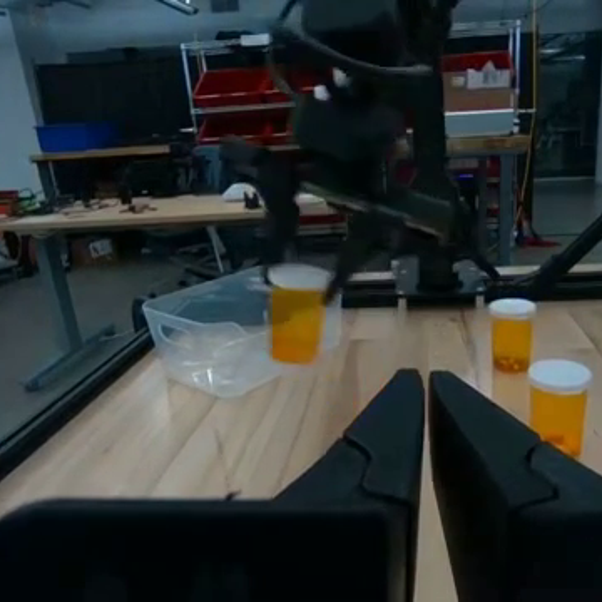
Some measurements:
find the forward offset of the round white cap located at (296,276) from the fingertips along the approach axis
[a] 29.7 cm
[b] 17.8 cm
[a]
How much do the fingers need to go left or right to get in line with the round white cap located at (296,276)?
[a] left 7.7 cm
[b] right 7.7 cm
[a]
